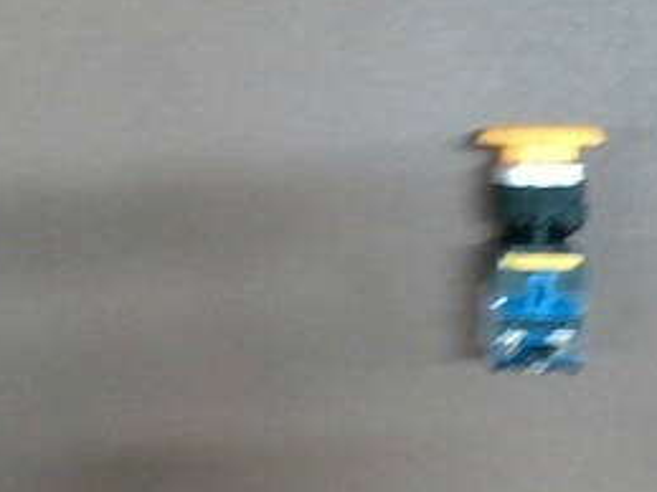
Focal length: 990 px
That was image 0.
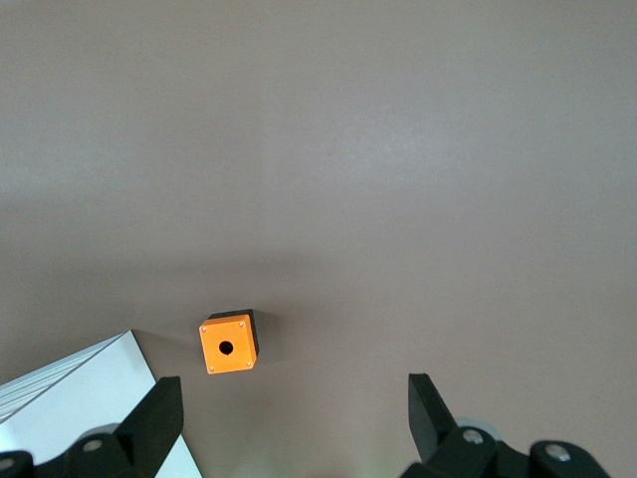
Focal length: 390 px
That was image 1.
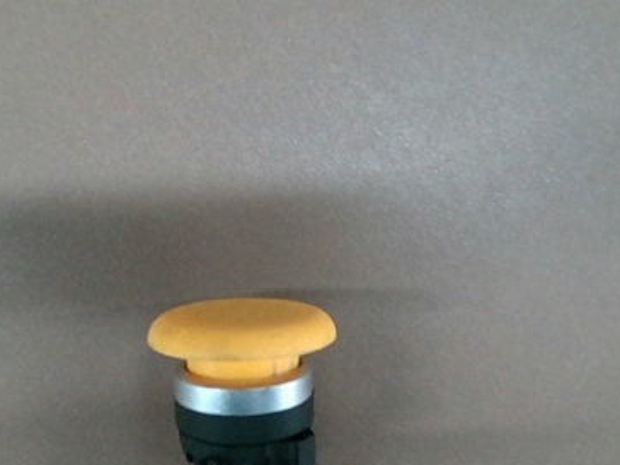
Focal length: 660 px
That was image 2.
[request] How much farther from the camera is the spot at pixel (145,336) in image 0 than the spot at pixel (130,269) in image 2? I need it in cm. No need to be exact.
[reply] 19
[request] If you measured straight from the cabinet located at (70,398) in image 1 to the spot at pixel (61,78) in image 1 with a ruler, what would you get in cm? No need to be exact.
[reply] 48
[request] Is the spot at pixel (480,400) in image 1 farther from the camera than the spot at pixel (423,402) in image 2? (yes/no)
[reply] yes
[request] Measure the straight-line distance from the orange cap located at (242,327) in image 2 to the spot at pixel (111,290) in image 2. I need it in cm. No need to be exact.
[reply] 4
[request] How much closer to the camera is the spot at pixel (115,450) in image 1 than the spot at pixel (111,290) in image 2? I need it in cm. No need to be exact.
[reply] 6
